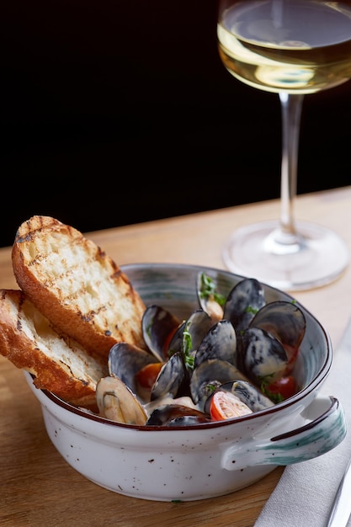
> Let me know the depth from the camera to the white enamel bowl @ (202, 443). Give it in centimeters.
60.9 cm
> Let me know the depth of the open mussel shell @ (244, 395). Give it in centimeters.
63.5 cm
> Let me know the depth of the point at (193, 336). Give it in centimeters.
68.9 cm
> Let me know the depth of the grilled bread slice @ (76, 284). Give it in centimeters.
70.0 cm
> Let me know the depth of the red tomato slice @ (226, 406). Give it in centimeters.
61.9 cm
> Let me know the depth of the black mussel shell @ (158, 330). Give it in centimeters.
72.7 cm
